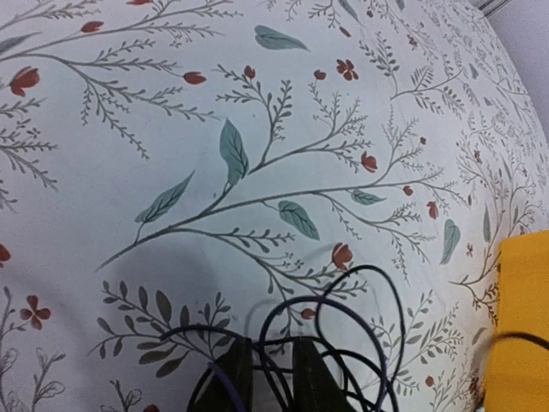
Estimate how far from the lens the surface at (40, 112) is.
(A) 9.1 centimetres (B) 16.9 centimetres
A
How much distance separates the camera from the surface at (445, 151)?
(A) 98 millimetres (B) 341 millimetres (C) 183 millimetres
C
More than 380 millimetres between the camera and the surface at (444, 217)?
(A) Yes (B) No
B
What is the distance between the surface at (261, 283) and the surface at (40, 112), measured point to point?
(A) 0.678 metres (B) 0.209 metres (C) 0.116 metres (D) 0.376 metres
C
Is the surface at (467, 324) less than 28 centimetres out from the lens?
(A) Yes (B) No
A
